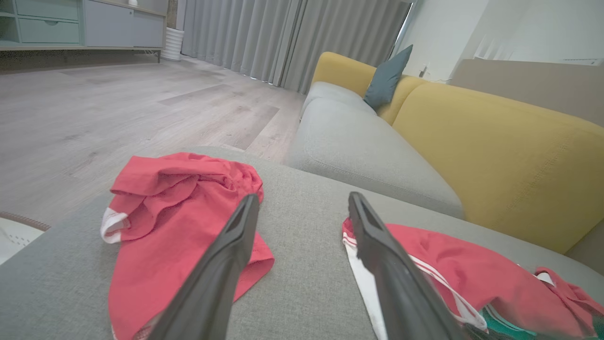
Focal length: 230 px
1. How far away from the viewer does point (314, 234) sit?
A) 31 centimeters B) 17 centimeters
A)
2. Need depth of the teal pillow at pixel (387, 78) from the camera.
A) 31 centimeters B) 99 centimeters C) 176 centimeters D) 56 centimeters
C)
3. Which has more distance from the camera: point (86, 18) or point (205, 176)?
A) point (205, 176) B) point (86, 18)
B)
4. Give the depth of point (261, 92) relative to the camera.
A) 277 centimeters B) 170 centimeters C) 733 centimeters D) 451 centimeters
A)
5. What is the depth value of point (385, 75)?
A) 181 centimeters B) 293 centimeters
A)
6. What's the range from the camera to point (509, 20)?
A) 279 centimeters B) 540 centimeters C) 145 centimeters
C)
